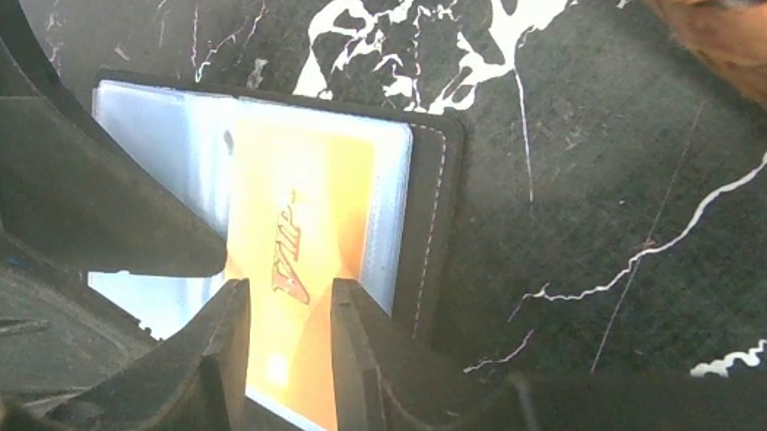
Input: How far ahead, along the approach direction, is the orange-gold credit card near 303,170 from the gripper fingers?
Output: 0.044 m
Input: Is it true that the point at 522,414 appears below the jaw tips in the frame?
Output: yes
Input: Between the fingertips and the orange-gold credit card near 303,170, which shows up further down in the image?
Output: the fingertips
